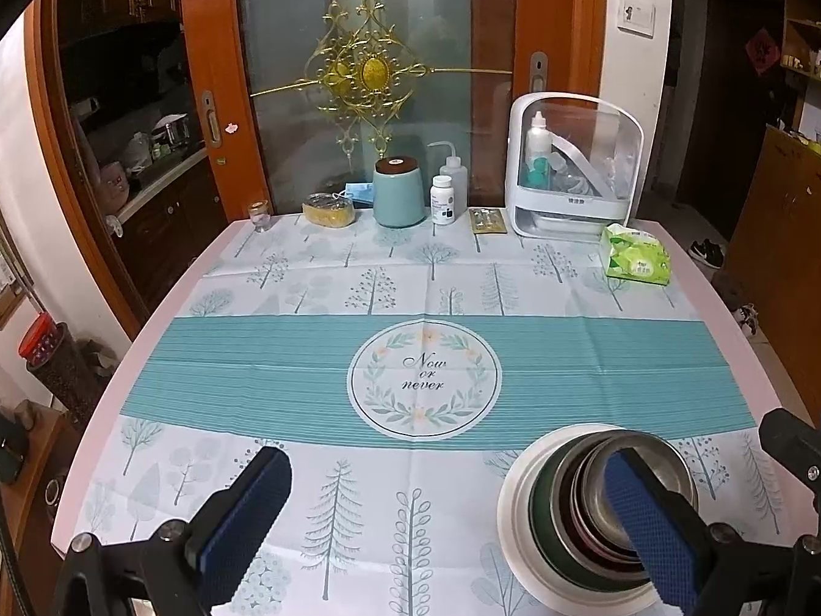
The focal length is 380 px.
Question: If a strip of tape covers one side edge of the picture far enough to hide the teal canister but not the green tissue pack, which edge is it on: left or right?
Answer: left

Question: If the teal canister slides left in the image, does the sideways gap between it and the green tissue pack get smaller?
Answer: no

